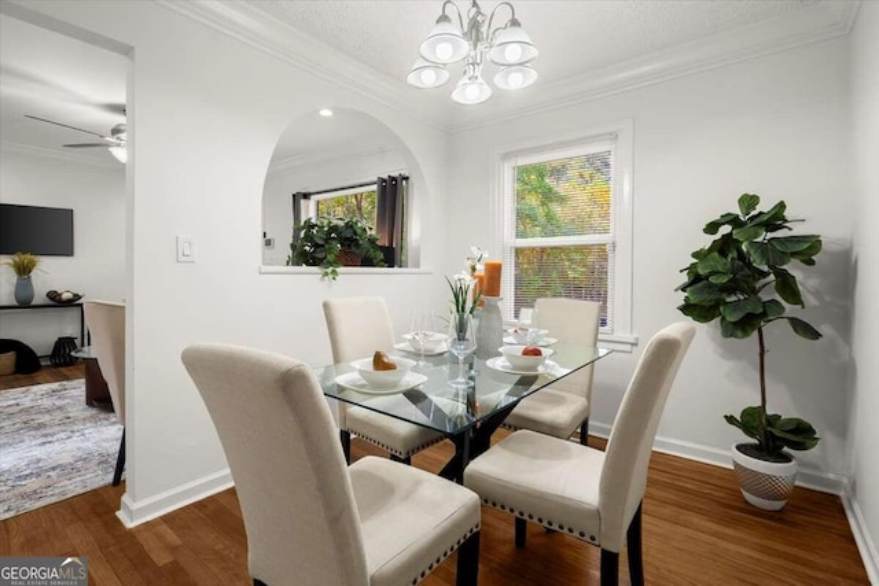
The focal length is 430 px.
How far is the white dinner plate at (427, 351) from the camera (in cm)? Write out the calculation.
Endpoints: (395, 348), (448, 350)
Physical size ~ 25.6 cm
Apparent size = sqrt((448 - 395)**2 + (350 - 348)**2) = 53 px
Depth = focal length * physical size / apparent size = 430 * 25.6 / 53 = 207.7 cm
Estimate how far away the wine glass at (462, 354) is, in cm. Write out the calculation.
Endpoints: (462, 313), (462, 389)
Physical size ~ 33.0 cm
Apparent size = 389 - 313 = 76 px
Depth = focal length * physical size / apparent size = 430 * 33.0 / 76 = 186.7 cm
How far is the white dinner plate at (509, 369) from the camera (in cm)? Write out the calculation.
Endpoints: (485, 363), (560, 369)
Physical size ~ 32.1 cm
Apparent size = sqrt((560 - 485)**2 + (369 - 363)**2) = 75 px
Depth = focal length * physical size / apparent size = 430 * 32.1 / 75 = 184.0 cm
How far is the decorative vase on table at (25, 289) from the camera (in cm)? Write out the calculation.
Endpoints: (23, 276), (24, 306)
Physical size ~ 35.2 cm
Apparent size = sqrt((24 - 23)**2 + (306 - 276)**2) = 30 px
Depth = focal length * physical size / apparent size = 430 * 35.2 / 30 = 504.5 cm
